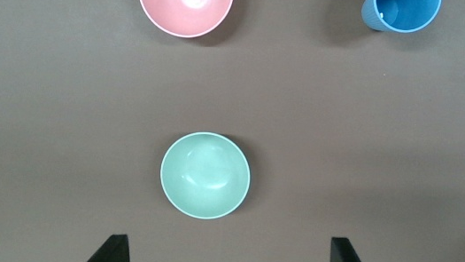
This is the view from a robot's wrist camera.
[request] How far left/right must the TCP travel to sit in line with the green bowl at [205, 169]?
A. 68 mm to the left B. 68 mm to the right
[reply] A. 68 mm to the left
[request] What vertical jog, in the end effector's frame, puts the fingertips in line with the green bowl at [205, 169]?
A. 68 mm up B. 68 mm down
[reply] B. 68 mm down
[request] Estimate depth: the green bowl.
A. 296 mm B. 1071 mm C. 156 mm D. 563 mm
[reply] D. 563 mm
